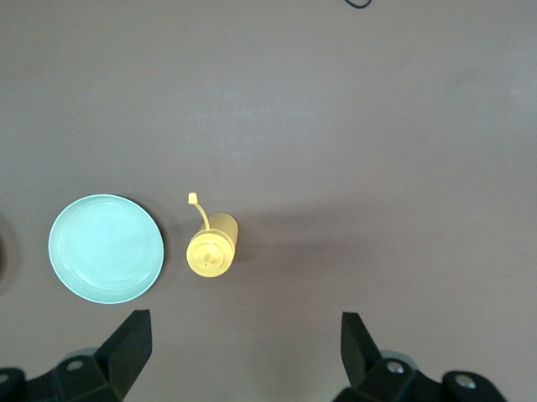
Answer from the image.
- in camera coordinates (x right, y down, z forward), what is the position of the yellow squeeze bottle? use centimetres.
= (-7.6, 5.9, 42.2)
